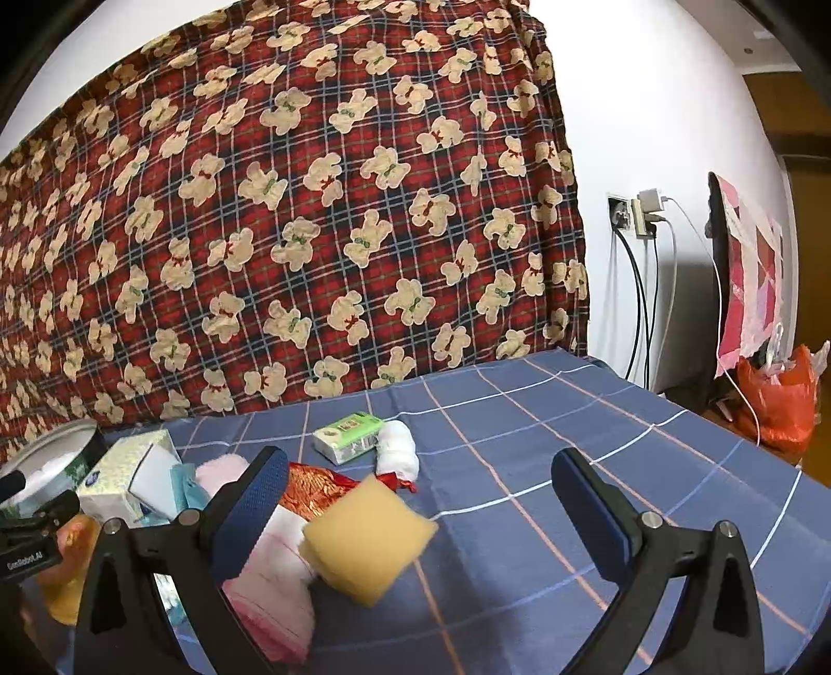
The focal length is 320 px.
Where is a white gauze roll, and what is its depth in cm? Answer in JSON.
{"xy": [398, 457], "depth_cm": 26.7}
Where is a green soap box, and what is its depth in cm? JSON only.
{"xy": [348, 436], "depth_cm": 31.3}
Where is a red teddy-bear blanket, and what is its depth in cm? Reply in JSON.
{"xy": [312, 208], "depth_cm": 39.8}
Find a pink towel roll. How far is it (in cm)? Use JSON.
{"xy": [270, 587], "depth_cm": 12.6}
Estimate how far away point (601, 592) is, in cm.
13.0
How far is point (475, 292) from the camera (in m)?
0.51
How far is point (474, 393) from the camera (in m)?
0.44
